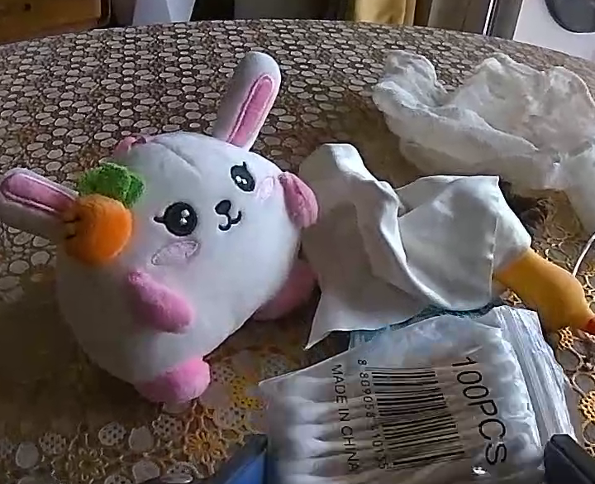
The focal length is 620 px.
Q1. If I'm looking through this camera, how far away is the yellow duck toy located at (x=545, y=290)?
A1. 27.2 cm

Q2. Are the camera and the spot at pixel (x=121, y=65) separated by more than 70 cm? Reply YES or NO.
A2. NO

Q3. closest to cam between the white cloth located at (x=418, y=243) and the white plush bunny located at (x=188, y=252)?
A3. the white plush bunny

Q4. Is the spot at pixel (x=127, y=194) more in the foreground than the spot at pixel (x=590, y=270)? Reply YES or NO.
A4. YES

